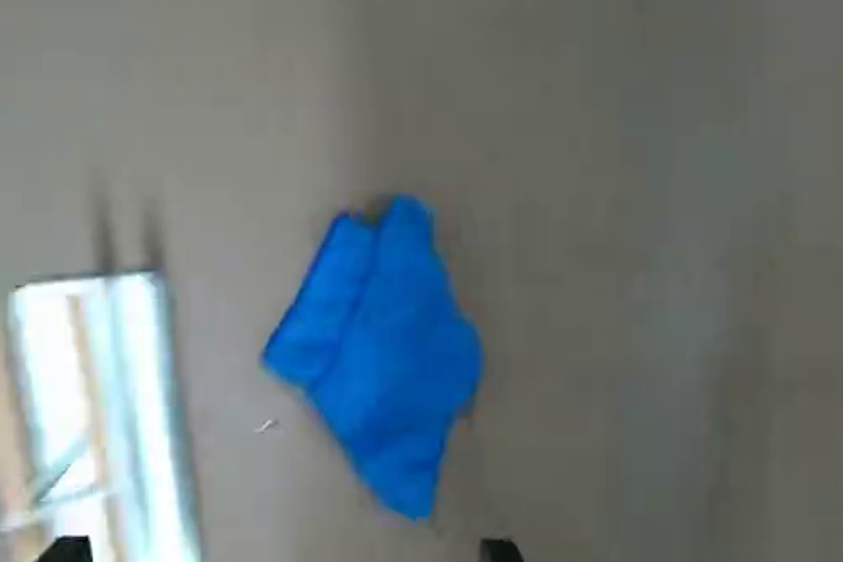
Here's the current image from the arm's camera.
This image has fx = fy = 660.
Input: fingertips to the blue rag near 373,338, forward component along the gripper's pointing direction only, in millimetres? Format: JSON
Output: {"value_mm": 317}
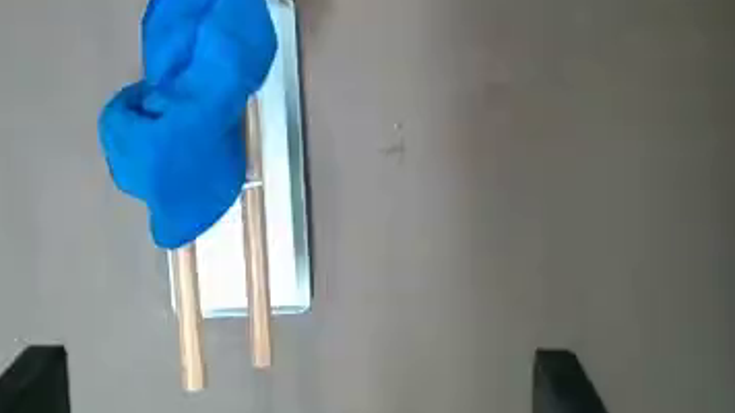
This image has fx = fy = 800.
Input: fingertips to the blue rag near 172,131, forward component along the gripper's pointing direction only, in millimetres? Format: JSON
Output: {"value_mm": 276}
